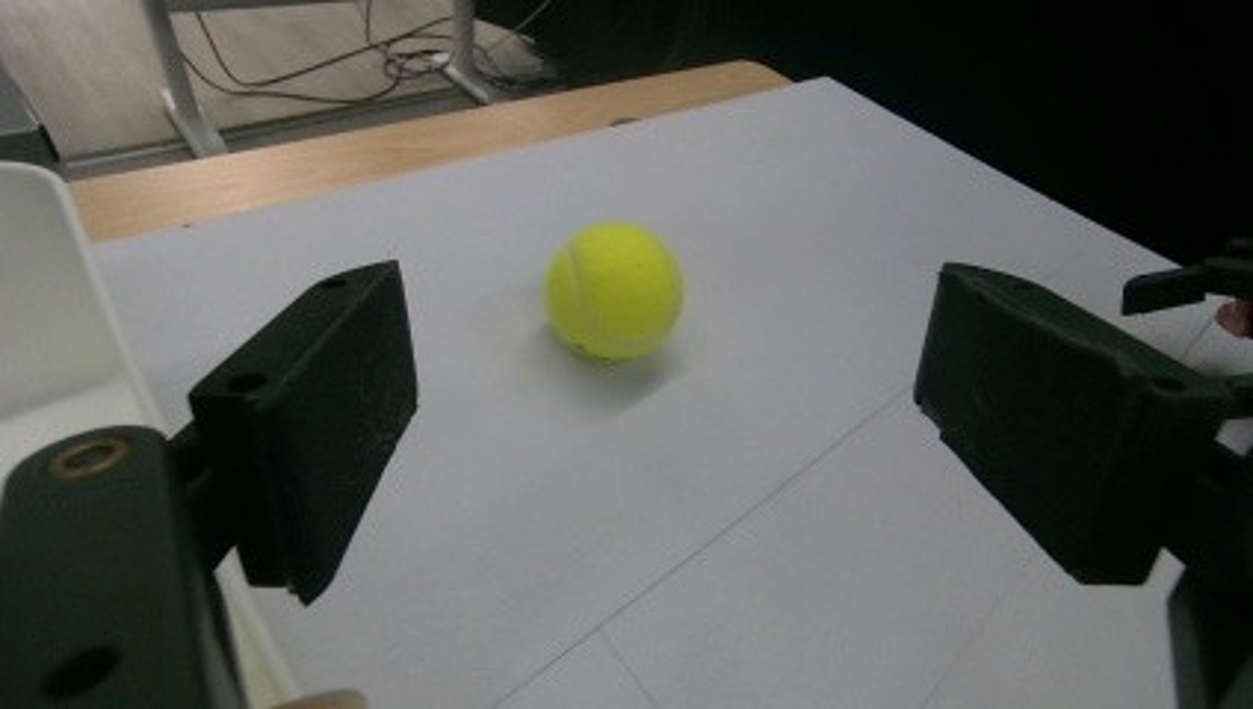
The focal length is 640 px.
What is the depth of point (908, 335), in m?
0.384
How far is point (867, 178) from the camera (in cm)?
52.1
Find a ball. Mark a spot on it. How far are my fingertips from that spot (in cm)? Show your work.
Where the fingertips would meet: pixel (654, 326), depth ~ 10.8 cm
Ball: pixel (616, 290), depth ~ 28.3 cm
Forward = object depth - fingertip depth = 28.3 - 10.8 = 17.5 cm
Right of the fingertips ~ -0.9 cm
Down from the fingertips ~ -2.3 cm
Total distance = sqrt(forward**2 + right**2 + down**2) = sqrt(17.5**2 + (-0.9)**2 + (-2.3)**2) = 17.7 cm
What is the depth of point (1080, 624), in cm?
26.7
